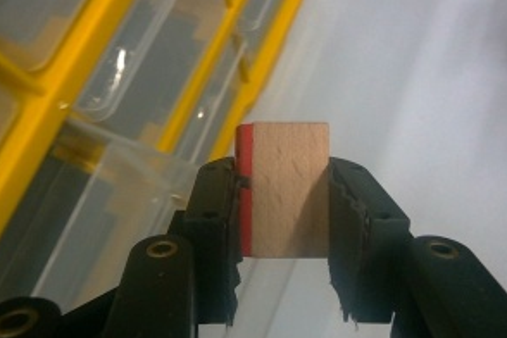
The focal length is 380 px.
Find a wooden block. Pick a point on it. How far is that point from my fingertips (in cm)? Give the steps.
Where the fingertips would meet: pixel (276, 202), depth: about 11.4 cm
Wooden block: pixel (287, 164), depth: about 8.6 cm
Forward = object depth - fingertip depth = 8.6 - 11.4 = -2.8 cm
Right of the fingertips: about 0.0 cm
Down from the fingertips: about -1.0 cm
Distance = sqrt(forward^2 + right^2 + down^2) = sqrt((-2.8)^2 + 0.0^2 + (-1.0)^2) = 3.0 cm
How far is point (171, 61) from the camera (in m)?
0.209
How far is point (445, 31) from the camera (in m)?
0.350
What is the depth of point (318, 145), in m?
0.087
